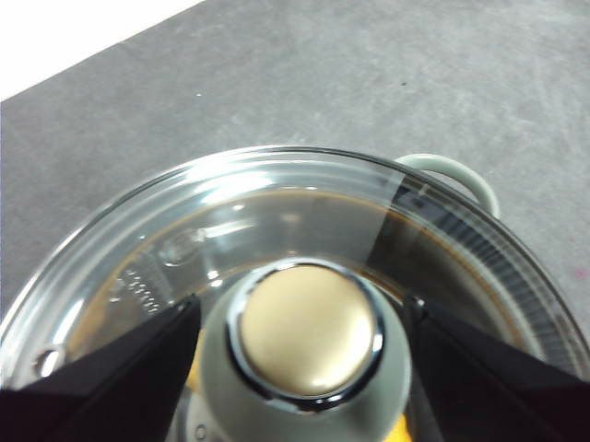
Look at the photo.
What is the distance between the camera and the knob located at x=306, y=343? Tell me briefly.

Approximately 11.9 centimetres.

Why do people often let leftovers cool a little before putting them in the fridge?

To avoid warming the fridge

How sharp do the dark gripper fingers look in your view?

The gripper fingers look blurry.

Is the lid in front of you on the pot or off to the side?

On the pot

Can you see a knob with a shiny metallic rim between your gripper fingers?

Yes, there is a knob with a shiny metallic rim between them.

